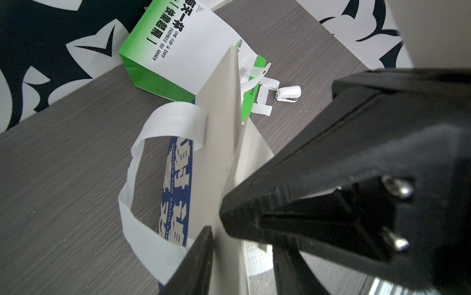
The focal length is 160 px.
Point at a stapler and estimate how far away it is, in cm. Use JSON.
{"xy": [288, 94], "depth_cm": 41.1}
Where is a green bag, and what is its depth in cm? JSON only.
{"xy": [178, 50], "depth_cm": 32.3}
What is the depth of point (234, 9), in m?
0.507
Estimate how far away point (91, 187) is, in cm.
30.8
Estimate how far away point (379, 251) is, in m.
0.061
